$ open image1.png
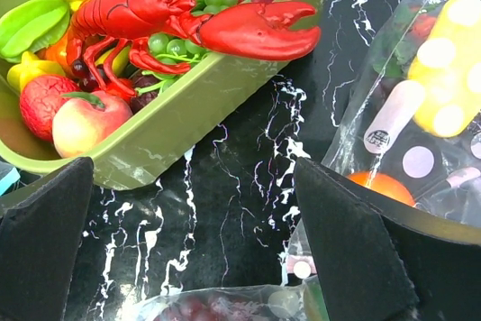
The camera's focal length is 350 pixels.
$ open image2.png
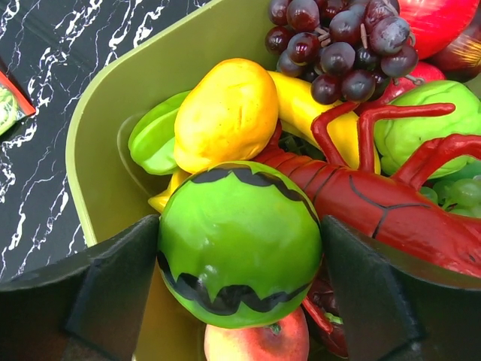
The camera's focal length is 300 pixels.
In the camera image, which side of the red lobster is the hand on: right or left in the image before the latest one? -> right
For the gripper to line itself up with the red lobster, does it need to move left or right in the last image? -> right
